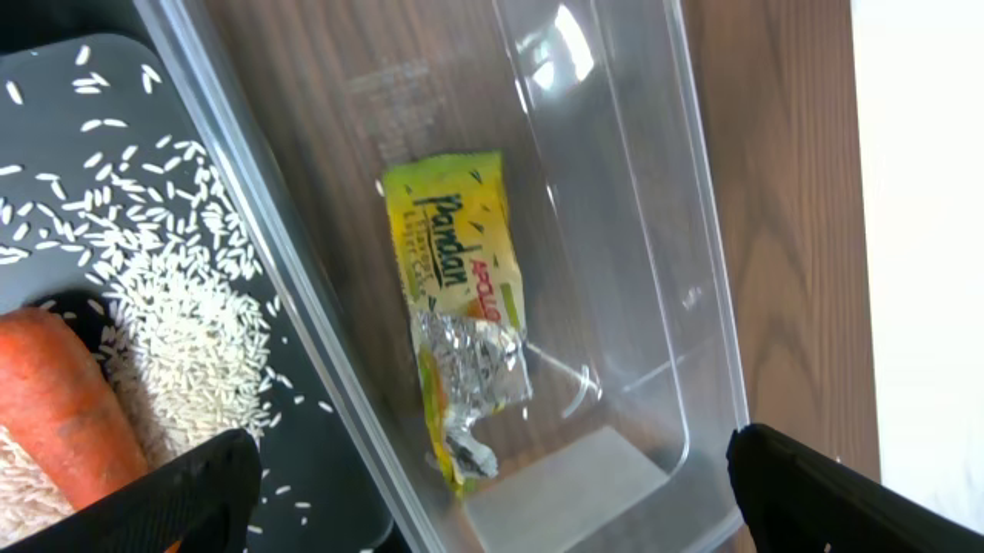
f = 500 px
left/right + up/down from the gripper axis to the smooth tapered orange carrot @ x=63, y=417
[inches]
Left 5.7in and down 1.7in.
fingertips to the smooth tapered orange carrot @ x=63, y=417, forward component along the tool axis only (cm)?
5.7cm.
